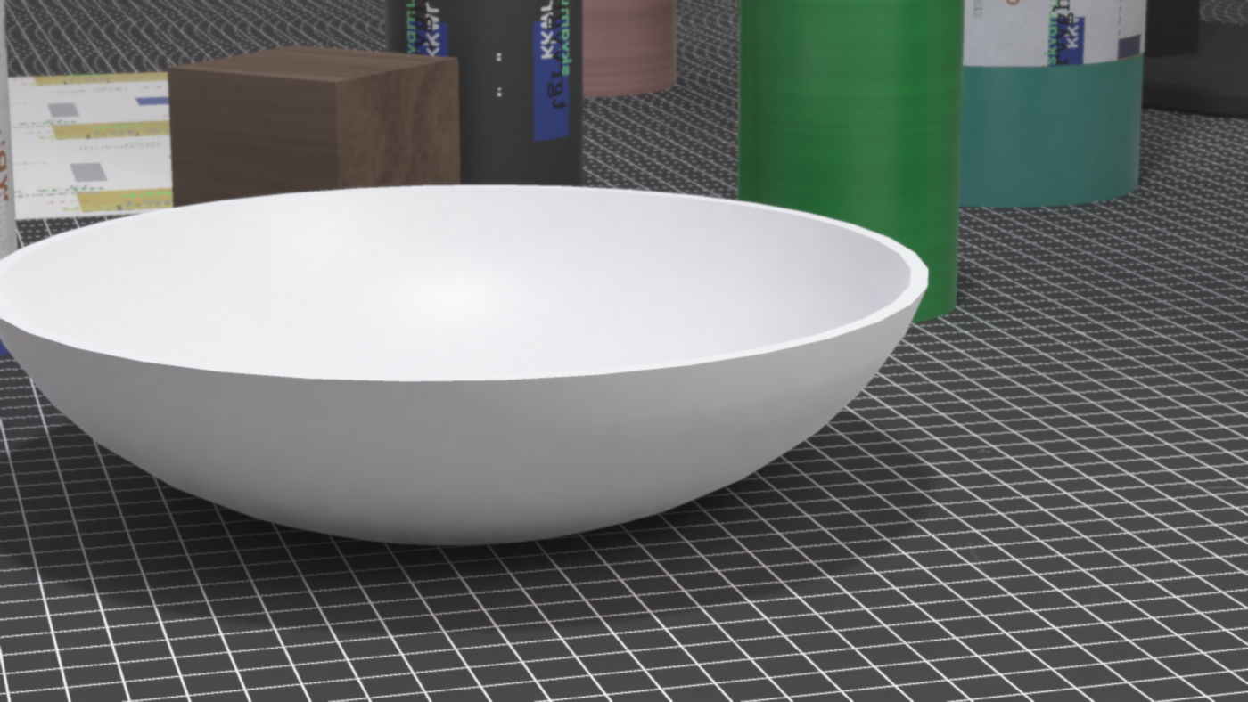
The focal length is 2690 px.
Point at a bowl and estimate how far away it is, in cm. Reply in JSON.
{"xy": [456, 318], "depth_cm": 55.1}
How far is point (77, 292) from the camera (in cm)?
50.7
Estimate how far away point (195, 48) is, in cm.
111.3
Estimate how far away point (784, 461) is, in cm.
50.7
